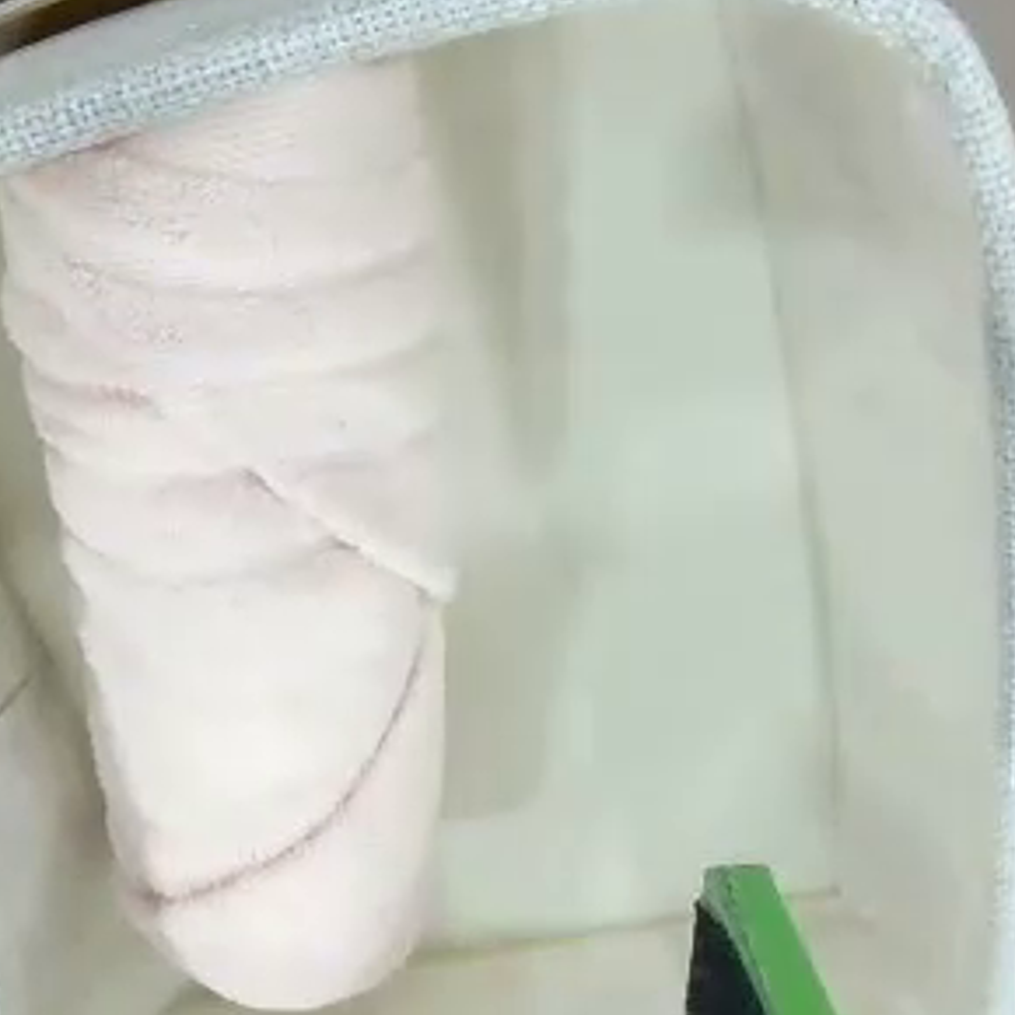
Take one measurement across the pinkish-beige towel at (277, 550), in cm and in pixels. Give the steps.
Actual size ≈ 7.5 cm
Opposite edges: (73, 592), (453, 514)
Size in the image = √((453 − 73)² + (592 − 514)²) = 388 px
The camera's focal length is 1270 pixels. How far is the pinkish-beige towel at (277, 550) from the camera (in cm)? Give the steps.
Depth = focal length × actual size ÷ size in the image = 1270 × 7.5 ÷ 388 = 24.5 cm
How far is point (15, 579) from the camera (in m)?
0.305
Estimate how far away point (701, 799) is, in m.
0.326
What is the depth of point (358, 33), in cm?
11.6
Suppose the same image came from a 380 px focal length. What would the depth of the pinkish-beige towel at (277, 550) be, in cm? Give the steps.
Depth = focal length × actual size ÷ size in the image = 380 × 7.5 ÷ 388 = 7.3 cm
